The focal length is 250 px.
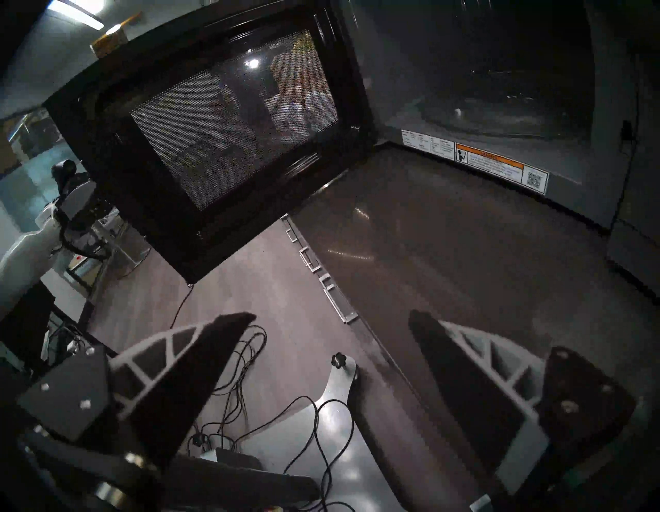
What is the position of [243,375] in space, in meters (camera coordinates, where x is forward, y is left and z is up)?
(1.196, 0.417, -0.624)

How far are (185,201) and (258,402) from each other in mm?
1065

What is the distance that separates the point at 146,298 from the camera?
2.070m

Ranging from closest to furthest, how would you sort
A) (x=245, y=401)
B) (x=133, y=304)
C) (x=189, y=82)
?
1. (x=189, y=82)
2. (x=245, y=401)
3. (x=133, y=304)

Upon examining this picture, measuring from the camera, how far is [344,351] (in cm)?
110.1

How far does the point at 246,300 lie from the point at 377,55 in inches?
58.72

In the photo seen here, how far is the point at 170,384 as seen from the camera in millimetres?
62

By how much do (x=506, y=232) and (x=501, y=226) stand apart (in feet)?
0.036

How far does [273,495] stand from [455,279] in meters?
0.679

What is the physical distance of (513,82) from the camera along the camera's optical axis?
38.7 cm

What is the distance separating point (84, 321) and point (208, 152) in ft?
10.158

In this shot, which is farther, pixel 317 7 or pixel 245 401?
pixel 245 401

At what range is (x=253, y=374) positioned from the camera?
1180 millimetres

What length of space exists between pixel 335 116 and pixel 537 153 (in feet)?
1.004

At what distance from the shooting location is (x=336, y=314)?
126.0 centimetres

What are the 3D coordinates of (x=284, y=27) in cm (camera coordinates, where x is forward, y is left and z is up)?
(30.4, 5.9, 30.8)

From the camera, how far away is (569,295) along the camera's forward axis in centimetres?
17.5

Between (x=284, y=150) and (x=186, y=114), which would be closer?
(x=186, y=114)

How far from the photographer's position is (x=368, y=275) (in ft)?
0.888

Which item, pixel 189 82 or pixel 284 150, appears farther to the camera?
pixel 284 150

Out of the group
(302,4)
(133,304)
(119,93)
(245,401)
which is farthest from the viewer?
(133,304)

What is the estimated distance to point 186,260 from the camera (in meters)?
0.339

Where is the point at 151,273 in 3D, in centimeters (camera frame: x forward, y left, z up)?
(235.3, 175.7, -23.8)
